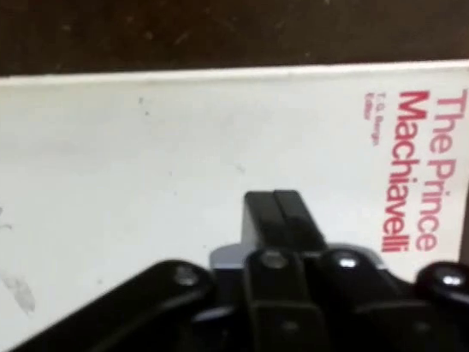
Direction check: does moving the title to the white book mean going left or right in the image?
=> left
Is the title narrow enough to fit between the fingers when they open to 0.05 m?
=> Yes.
